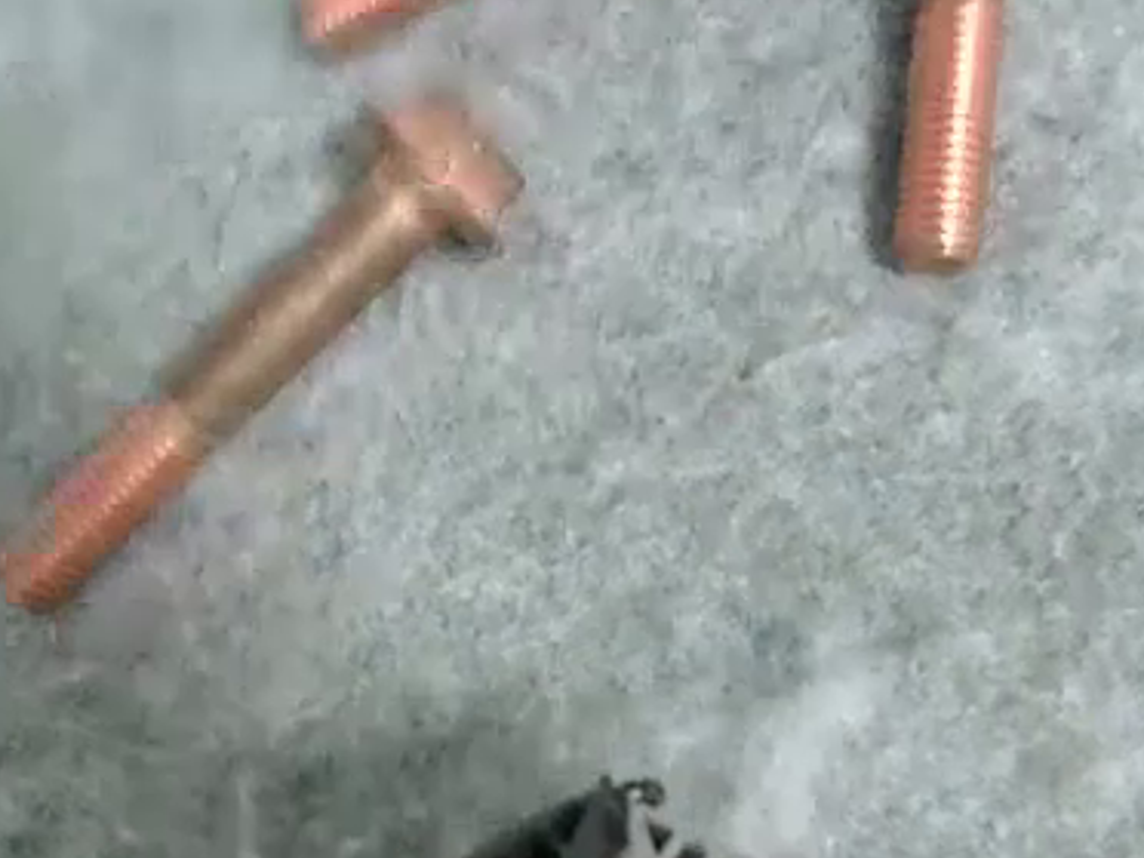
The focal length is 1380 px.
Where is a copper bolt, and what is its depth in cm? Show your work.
Position in the image: (438, 186)
Endpoints: (54, 607), (481, 135)
Size in the image = √((481 − 54)² + (607 − 135)²) = 636 px
Actual size ≈ 7.1 cm
Distance = focal length × actual size / size in the image = 1380 × 7.1 / 636 = 15.4 cm
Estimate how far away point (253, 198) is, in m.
0.159
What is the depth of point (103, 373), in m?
0.160
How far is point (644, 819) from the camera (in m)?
0.120
